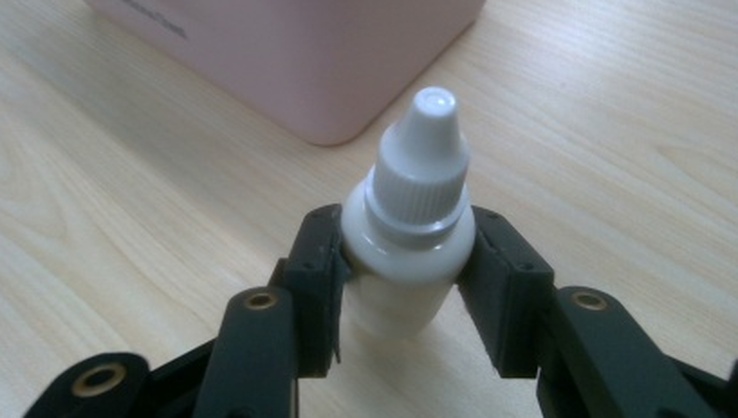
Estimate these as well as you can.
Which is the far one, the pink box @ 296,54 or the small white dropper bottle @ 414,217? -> I think the pink box.
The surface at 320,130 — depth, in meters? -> 0.170m, roughly.
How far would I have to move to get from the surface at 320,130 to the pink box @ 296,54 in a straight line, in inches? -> roughly 1.6in
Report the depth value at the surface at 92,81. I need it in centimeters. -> Estimated at 20.8cm.
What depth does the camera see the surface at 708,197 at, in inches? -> The camera is 6.4in from the surface at 708,197.
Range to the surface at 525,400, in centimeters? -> The camera is 12.8cm from the surface at 525,400.
